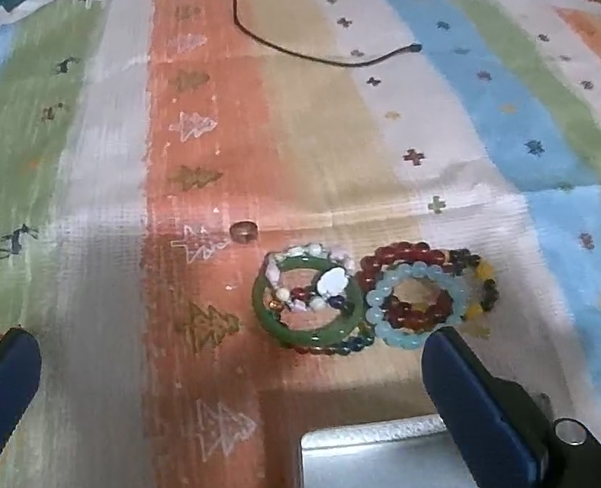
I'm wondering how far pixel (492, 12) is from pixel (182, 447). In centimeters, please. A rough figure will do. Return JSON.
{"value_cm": 70}
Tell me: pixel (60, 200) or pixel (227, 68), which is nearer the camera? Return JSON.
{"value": "pixel (60, 200)"}
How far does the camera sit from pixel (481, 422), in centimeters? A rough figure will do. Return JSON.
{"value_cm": 9}
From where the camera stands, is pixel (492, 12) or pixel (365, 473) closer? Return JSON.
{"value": "pixel (365, 473)"}
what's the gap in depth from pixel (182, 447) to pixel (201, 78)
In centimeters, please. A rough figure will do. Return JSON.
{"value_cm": 20}
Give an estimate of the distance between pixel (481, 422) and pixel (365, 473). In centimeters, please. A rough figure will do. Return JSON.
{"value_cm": 19}
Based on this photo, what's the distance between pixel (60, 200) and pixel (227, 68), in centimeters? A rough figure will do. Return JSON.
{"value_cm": 23}
